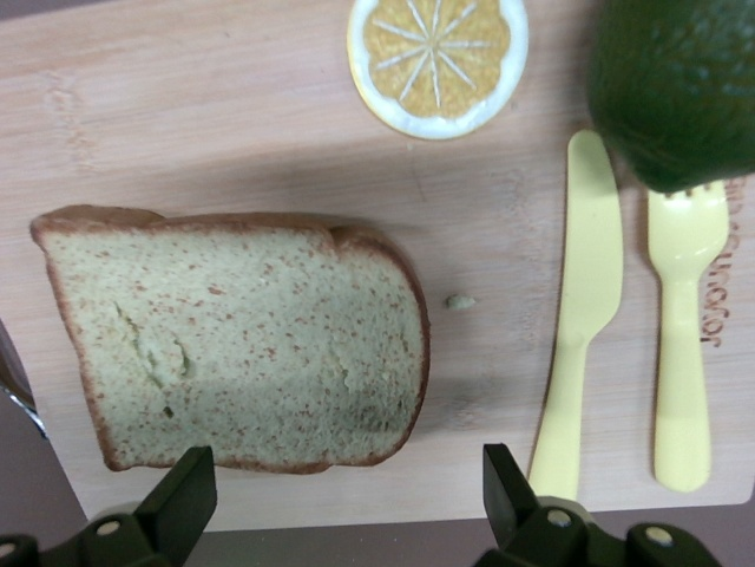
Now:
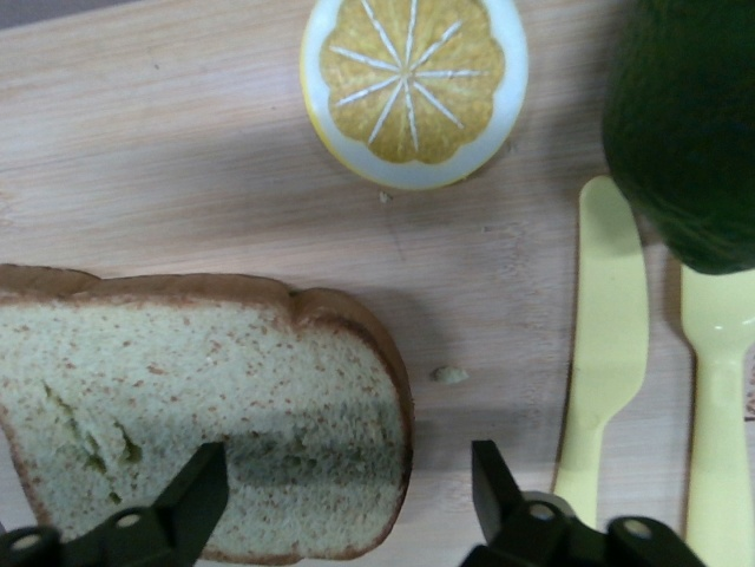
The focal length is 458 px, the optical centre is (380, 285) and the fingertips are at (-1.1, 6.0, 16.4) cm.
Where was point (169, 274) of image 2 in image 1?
[225, 213]
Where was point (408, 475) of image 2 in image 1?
[425, 384]
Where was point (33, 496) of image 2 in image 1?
[96, 411]
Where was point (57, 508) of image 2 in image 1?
[116, 422]
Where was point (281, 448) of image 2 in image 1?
[318, 360]
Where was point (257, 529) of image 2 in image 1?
[293, 439]
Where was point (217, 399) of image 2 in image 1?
[266, 317]
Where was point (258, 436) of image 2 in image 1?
[299, 350]
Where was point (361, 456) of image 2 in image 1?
[386, 366]
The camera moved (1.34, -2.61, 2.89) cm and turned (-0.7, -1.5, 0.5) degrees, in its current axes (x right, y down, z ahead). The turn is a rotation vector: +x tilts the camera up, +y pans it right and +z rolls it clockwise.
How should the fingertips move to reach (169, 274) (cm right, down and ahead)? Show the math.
Match in image 1: (225, 213)
Lens distortion: small
With the camera's turn undone = (225, 213) rotated by (0.7, 1.5, -0.5) degrees = (237, 209)
Disparity in x = 237 - 169 = 68 px
Pixels from centre = 237 - 380 = -143 px
Depth = (focal length * move right - pixels from centre * move ahead) / disparity = (458 * 1.34 - (-143) * 2.89) / 68 = (613.72 - (-413.27)) / 68 = 1026.99 / 68 = 15.1 cm
Right of the camera = (x - centre x) * depth / focal length = (169 - 380) * 15.1 / 458 = -7.0 cm
Down from the camera = (y - centre y) * depth / focal length = (274 - 285) * 15.1 / 458 = -0.4 cm
Offset = (right, down, depth) - fingertips = (-7.0, -0.4, 15.1) - (-1.1, 6.0, 16.4) = (-5.9, -6.4, -1.3) cm
Between the fingers? no
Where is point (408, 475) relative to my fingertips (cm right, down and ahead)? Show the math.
Match in image 1: (425, 384)
Lens distortion: small
With the camera's turn undone = (425, 384) rotated by (0.7, 1.5, -0.5) degrees = (438, 378)
Disparity in y = 378 - 475 = -97 px
Pixels from centre = 378 - 285 = 93 px
Depth = (focal length * move down - pixels from centre * move ahead) / disparity = (458 * (-2.61) - 93 * 2.89) / (-97) = (-1195.38 - 268.77) / (-97) = -1464.15 / (-97) = 15.1 cm
Right of the camera = (x - centre x) * depth / focal length = (408 - 380) * 15.1 / 458 = 0.9 cm
Down from the camera = (y - centre y) * depth / focal length = (475 - 285) * 15.1 / 458 = 6.3 cm
Offset = (right, down, depth) - fingertips = (0.9, 6.3, 15.1) - (-1.1, 6.0, 16.4) = (2.0, 0.3, -1.3) cm
Between the fingers? maybe
